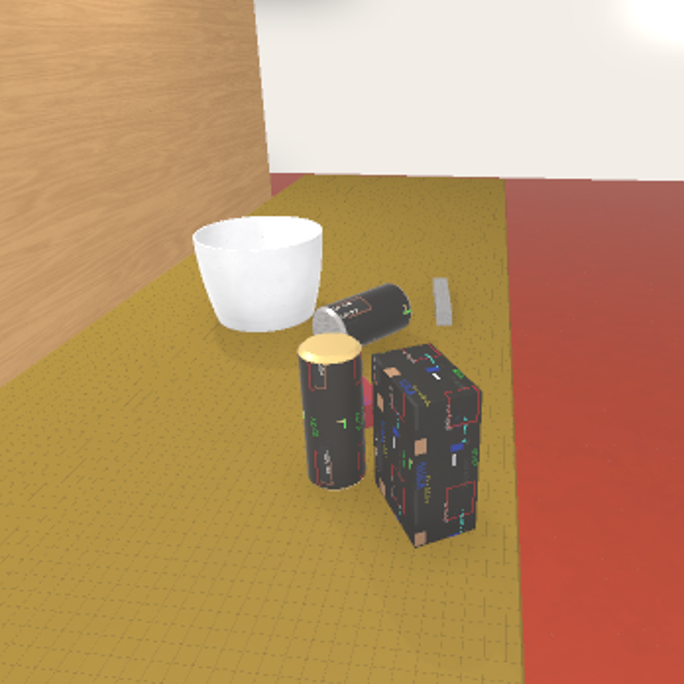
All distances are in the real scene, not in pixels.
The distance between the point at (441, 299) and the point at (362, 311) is 6.8 inches.
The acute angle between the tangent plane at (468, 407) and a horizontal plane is 90 deg.
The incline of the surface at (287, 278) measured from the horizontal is 83 deg.
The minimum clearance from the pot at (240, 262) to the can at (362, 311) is 2.6 inches.
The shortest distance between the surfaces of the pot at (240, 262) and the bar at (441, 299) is 6.7 inches.
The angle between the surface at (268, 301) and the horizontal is 79 deg.
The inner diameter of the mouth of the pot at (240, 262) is 6.7 inches.
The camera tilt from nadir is 64 deg.
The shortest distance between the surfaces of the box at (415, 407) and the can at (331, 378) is 0.4 inches.
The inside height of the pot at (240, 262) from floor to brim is 4.6 inches.
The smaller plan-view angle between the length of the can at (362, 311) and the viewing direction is 50 deg.
